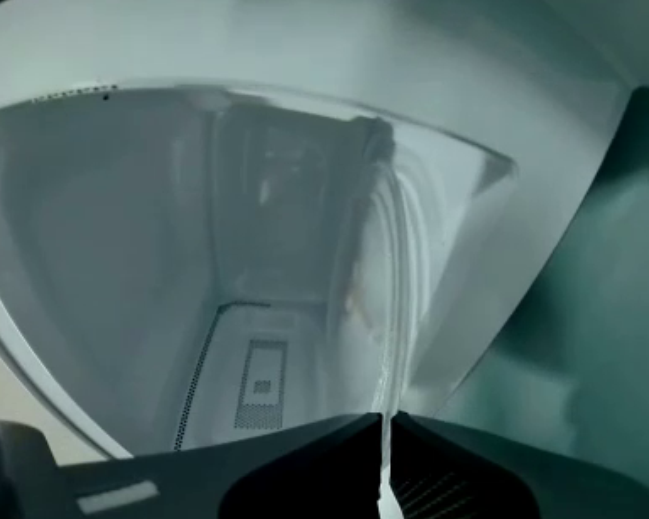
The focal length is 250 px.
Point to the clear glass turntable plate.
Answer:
[391,293]

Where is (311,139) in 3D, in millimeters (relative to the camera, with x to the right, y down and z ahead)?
(-17, -130, 275)

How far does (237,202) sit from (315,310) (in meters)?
0.192

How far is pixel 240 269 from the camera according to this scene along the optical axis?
0.374 m

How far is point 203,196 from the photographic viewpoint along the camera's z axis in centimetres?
30.4

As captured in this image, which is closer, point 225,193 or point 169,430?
point 169,430

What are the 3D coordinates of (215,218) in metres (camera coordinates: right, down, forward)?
(-0.138, -0.052, 0.327)

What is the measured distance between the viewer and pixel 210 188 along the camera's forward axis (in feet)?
0.996

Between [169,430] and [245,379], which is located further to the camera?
[245,379]

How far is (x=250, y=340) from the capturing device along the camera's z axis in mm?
358

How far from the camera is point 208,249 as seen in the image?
341mm

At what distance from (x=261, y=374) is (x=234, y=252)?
16.5 cm

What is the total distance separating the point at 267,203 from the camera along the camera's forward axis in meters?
0.322

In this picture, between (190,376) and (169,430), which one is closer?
(169,430)

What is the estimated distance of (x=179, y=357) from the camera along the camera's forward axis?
0.274 metres

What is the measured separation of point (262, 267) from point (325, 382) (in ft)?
0.597

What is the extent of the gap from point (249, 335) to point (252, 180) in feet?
0.684

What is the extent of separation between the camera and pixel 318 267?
375mm
